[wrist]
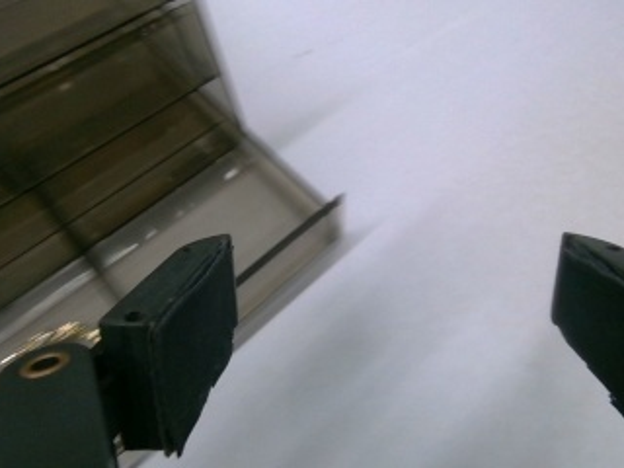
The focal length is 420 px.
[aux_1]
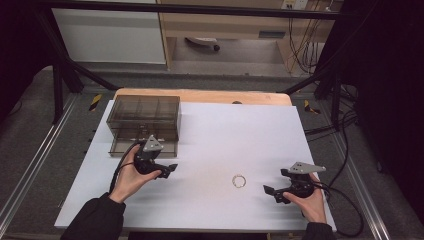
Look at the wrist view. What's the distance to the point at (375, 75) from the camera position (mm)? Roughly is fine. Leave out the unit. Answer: 215
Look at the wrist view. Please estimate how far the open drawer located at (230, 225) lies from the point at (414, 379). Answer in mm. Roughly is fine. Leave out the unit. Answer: 94
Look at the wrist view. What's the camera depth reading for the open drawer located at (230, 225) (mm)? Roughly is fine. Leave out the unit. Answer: 180
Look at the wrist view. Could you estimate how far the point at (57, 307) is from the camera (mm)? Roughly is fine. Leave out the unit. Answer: 169
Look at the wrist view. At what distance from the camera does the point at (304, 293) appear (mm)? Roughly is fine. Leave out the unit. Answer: 164
